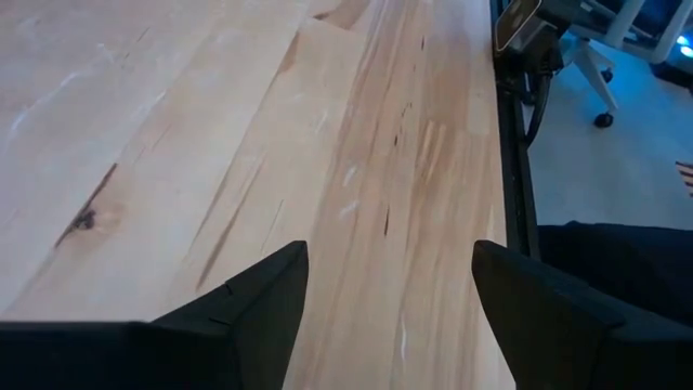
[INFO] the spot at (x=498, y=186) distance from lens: 20 cm.
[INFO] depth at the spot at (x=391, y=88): 21 cm.
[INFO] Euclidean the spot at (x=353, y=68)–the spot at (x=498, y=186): 11 cm.
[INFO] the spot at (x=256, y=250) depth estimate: 14 cm.
